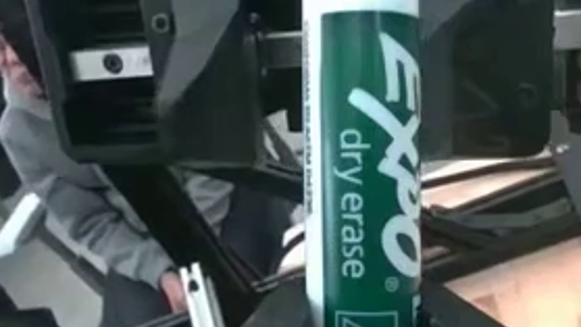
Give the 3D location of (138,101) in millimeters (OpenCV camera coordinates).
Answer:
(-49, -20, 219)

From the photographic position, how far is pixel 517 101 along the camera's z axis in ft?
0.536

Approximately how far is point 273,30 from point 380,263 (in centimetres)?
12.0

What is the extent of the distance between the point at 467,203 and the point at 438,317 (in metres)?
0.526

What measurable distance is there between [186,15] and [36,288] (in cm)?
333.0

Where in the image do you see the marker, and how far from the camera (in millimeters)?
(361, 261), 89 millimeters

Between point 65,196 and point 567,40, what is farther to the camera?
point 65,196

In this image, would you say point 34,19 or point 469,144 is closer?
point 469,144

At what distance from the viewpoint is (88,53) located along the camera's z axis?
0.206 meters

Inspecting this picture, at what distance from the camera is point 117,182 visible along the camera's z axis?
54.4cm

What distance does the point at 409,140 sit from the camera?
0.302 ft

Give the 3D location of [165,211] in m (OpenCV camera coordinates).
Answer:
(-0.103, 0.040, 0.559)

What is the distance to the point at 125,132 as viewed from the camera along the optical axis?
0.717 ft

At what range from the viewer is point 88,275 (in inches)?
64.77

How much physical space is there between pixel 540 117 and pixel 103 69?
0.415ft

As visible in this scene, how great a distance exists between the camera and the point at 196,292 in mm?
576

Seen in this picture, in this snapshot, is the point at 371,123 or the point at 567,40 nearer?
the point at 371,123

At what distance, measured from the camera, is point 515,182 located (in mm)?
595
